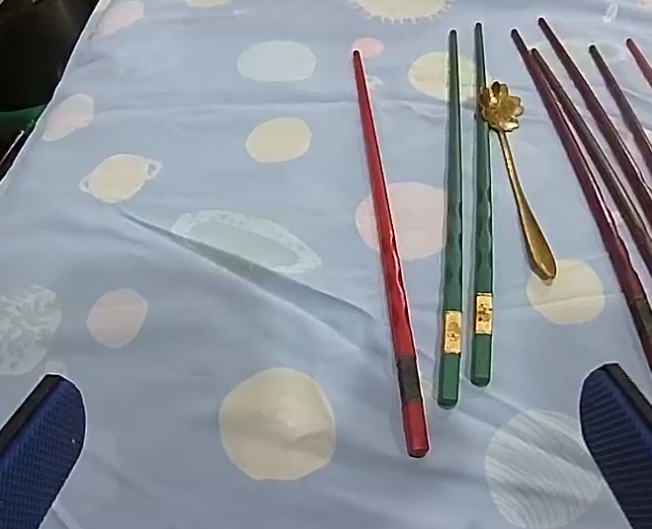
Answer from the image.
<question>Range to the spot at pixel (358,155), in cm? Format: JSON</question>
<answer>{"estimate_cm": 30.8}</answer>
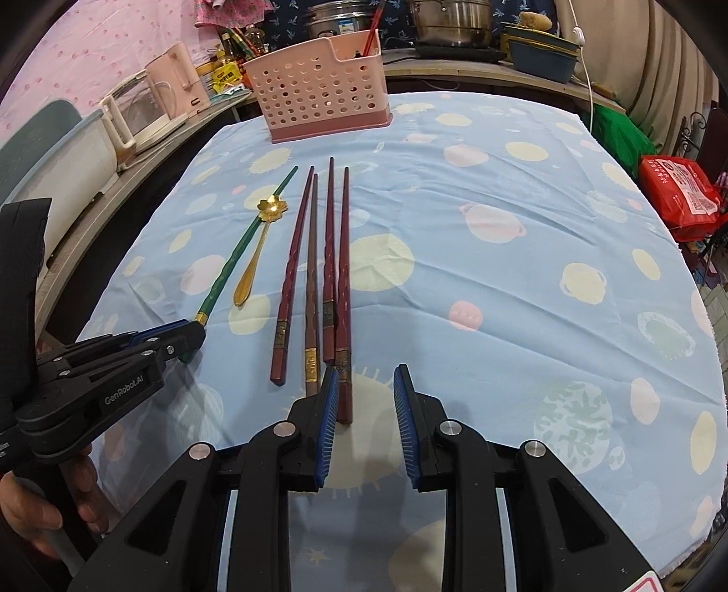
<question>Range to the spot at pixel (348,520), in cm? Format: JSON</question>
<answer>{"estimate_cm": 10.4}</answer>
